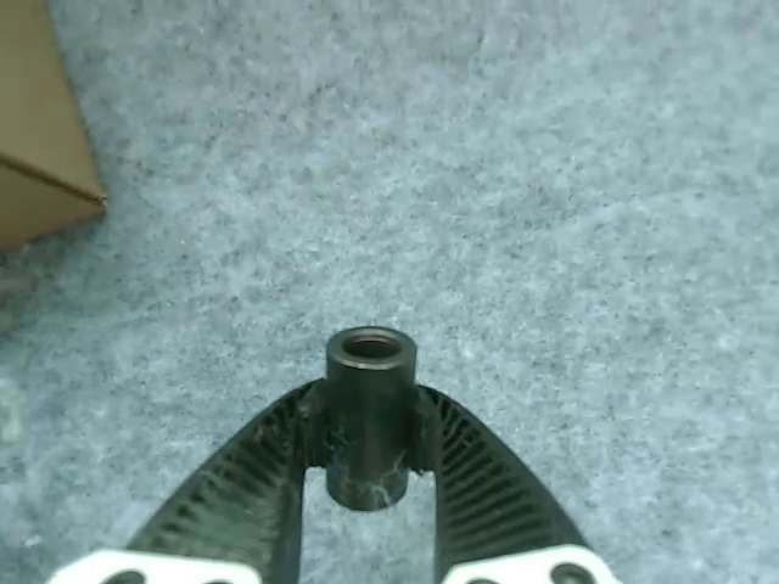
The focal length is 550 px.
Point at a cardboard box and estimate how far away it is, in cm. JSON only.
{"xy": [50, 185], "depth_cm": 15.2}
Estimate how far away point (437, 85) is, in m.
0.171
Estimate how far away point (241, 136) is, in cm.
17.6
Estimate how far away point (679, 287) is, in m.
0.158
